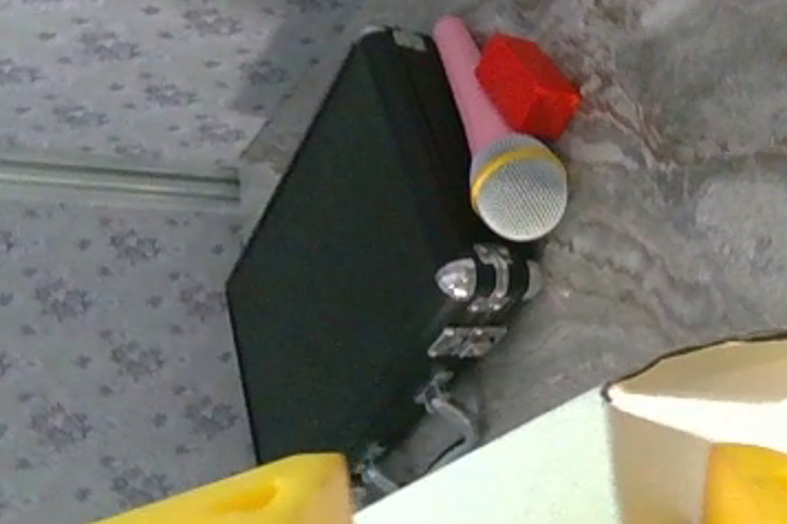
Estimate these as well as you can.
Query: Does the pink microphone lie within pixel columns width / 2 to width?
Result: Yes
Query: To slide the pink microphone to the horizontal centre of the photo, which way should it move, right or left?
Result: Left
